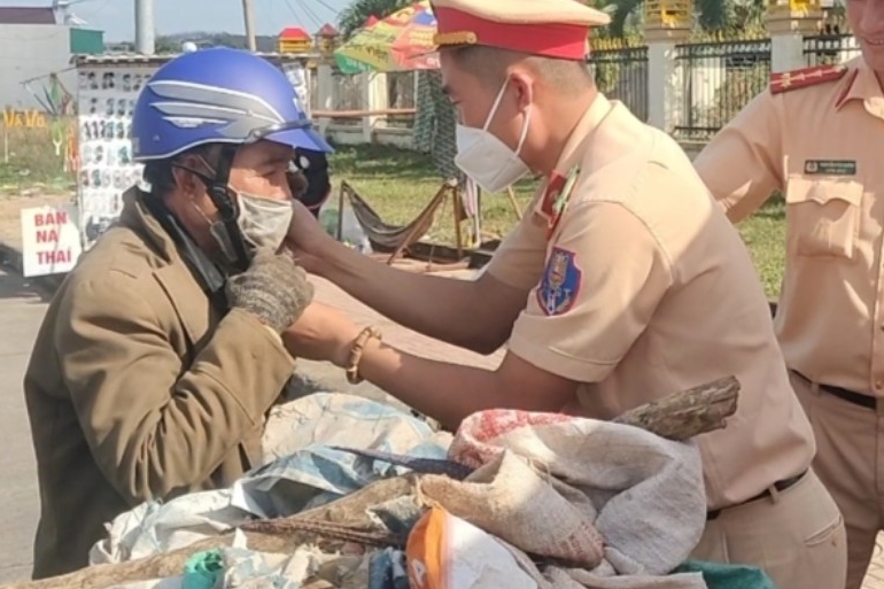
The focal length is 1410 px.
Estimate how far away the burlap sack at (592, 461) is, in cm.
171.2
